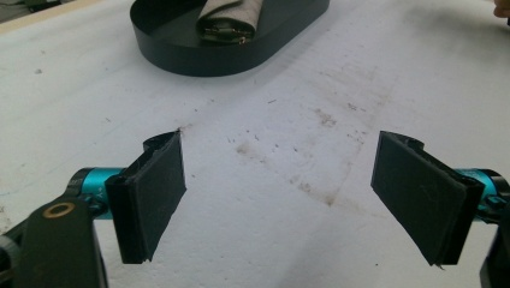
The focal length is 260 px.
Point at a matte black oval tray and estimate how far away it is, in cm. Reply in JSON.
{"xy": [190, 57], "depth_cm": 22.5}
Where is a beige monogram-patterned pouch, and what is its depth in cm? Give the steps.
Location: (227, 22)
Endpoints: (197, 21), (256, 21)
Apparent size = 256 - 197 = 59 px
Real size: about 6.1 cm
Depth = focal length * real size / apparent size = 260 * 6.1 / 59 = 26.9 cm
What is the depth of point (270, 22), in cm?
31.9
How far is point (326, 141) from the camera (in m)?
0.20
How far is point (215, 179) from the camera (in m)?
0.17
